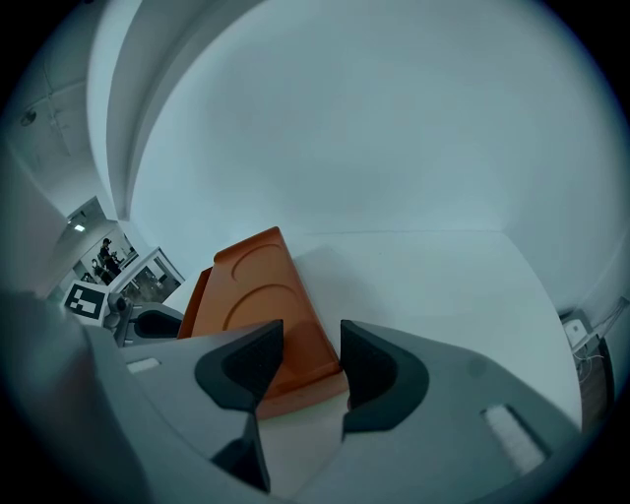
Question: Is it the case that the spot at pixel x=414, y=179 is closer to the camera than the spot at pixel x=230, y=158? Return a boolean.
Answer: true

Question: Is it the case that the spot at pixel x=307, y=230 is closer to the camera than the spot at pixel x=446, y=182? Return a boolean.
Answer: false

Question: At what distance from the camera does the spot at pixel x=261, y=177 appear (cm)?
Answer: roughly 34.1 cm

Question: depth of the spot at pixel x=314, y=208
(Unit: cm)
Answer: roughly 34.9 cm

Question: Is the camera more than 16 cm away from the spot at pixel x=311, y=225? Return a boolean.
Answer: true

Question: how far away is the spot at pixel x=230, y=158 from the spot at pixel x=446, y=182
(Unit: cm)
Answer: roughly 49.7 cm

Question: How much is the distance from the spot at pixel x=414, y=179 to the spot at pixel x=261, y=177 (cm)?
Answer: roughly 34.3 cm

